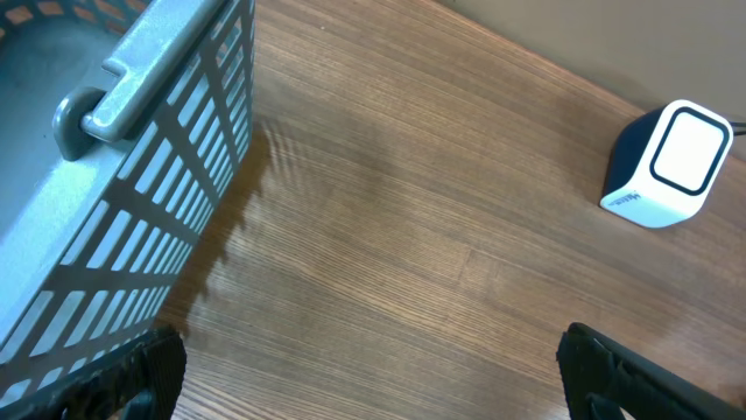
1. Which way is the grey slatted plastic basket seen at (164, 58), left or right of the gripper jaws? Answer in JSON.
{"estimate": "left"}
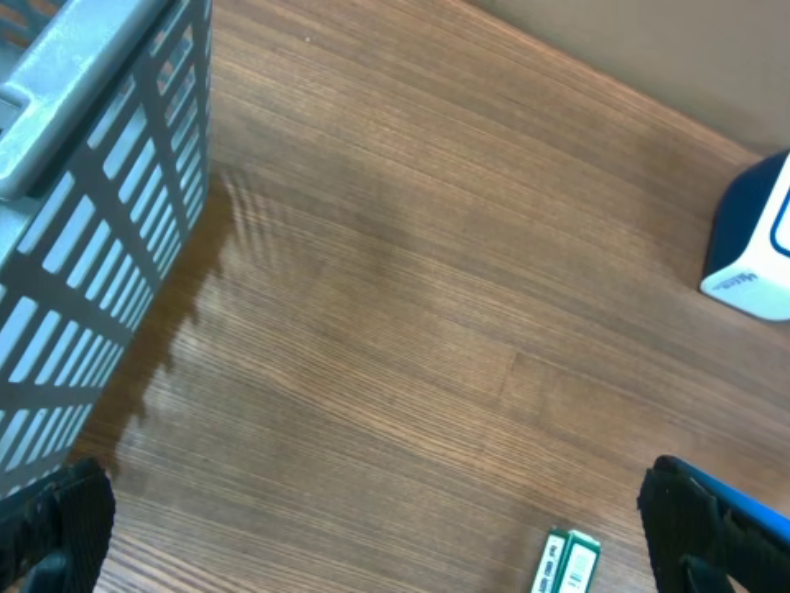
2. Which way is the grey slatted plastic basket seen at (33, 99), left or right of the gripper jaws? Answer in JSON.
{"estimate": "left"}
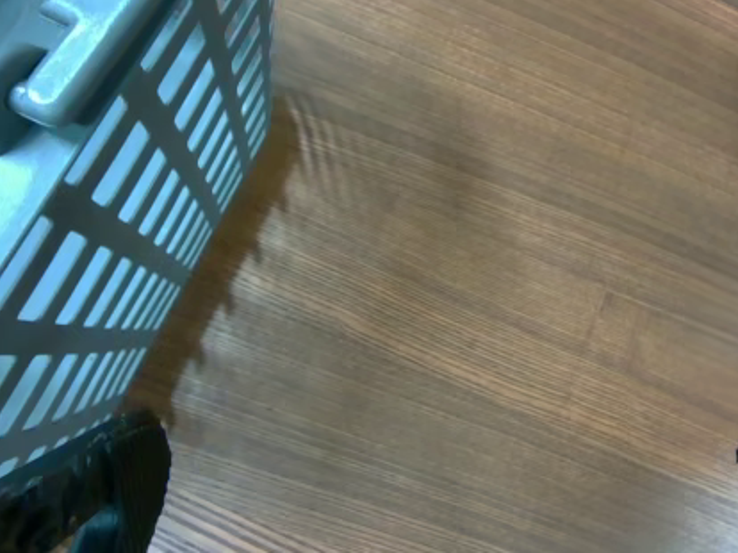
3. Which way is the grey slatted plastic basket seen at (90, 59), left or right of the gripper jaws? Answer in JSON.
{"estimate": "left"}
